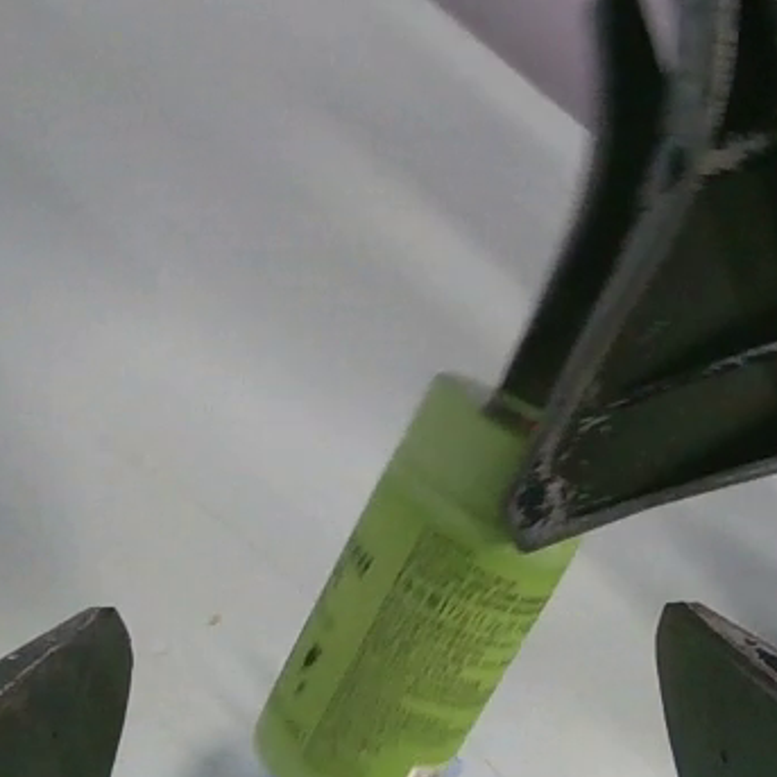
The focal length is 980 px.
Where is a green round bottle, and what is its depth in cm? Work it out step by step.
Position in the image: (431, 603)
Opposite edges: (335, 566), (510, 658)
Apparent span = √((510 - 335)² + (658 - 566)²) = 198 px
Real span ≈ 4.6 cm
Distance from the camera = focal length · real span / apparent span = 980 · 4.6 / 198 = 22.8 cm
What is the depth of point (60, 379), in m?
0.436
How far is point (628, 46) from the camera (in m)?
0.232
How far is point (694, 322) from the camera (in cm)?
19.0
